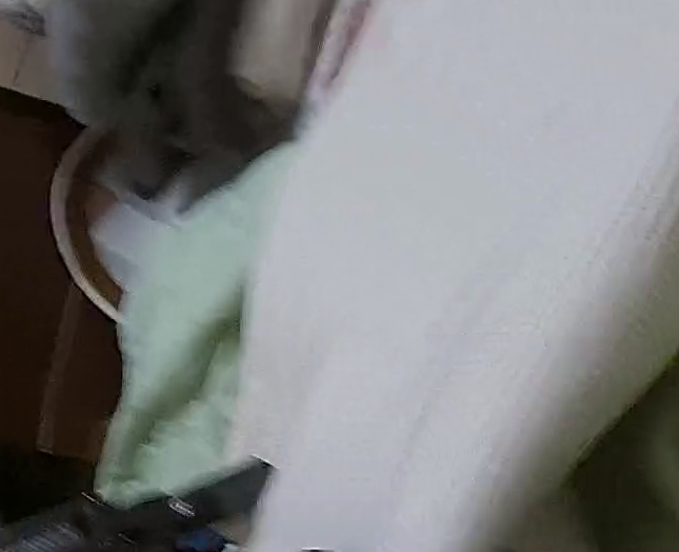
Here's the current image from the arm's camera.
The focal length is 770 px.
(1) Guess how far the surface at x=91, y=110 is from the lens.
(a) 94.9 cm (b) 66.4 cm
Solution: (b) 66.4 cm
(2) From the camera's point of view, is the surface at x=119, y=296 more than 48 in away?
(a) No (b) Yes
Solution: (a) No
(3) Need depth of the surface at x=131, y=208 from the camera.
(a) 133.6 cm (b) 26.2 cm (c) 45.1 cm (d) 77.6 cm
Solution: (d) 77.6 cm
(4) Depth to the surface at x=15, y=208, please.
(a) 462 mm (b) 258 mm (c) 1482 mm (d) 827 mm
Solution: (d) 827 mm
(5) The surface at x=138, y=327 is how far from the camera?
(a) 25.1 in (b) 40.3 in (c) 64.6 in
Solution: (a) 25.1 in
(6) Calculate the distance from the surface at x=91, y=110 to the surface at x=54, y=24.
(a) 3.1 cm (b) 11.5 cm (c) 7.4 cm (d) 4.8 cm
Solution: (b) 11.5 cm
